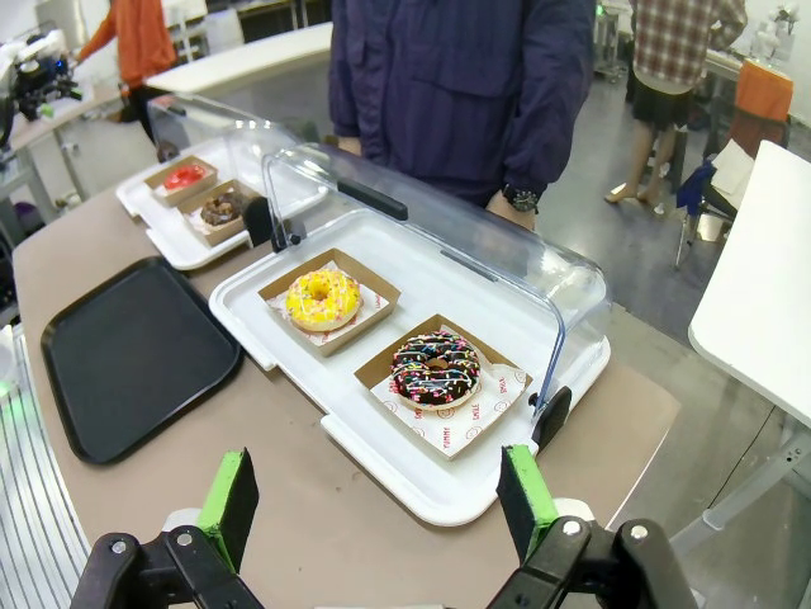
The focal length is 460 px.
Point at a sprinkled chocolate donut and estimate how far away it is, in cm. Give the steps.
Location: (435, 368)
Edge pixels: (392, 369), (479, 369)
Size in pixels = 479 − 392 = 87 px
True size ≈ 9.1 cm
Distance from the camera = focal length × true size / size in pixels = 460 × 9.1 / 87 = 48.1 cm
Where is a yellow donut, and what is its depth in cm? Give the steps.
Location: (325, 301)
Edge pixels: (287, 300), (361, 300)
Size in pixels = 361 − 287 = 74 px
True size ≈ 9.5 cm
Distance from the camera = focal length × true size / size in pixels = 460 × 9.5 / 74 = 59.1 cm
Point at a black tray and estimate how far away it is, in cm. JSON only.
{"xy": [140, 349], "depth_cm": 55.9}
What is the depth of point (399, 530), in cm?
38.9
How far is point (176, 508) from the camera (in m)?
0.401
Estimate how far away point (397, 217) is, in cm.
39.9
